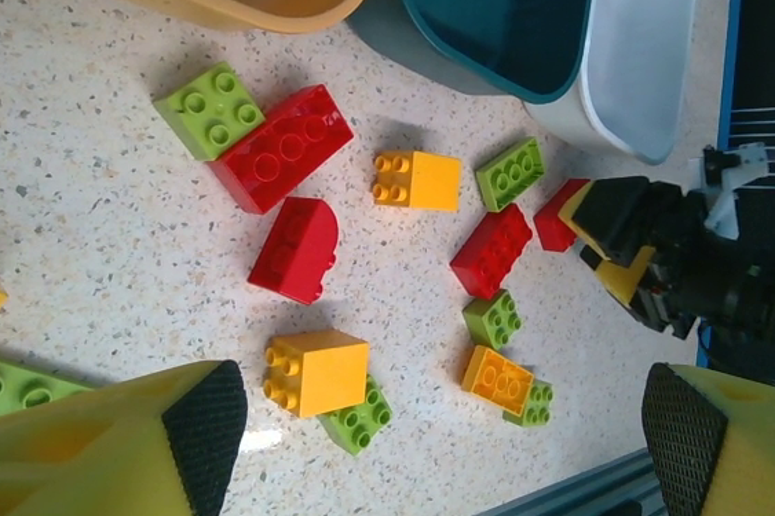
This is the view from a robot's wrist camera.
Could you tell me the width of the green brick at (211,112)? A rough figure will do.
34 mm
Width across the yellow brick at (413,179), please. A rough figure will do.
30 mm
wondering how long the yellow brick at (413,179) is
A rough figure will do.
48 mm
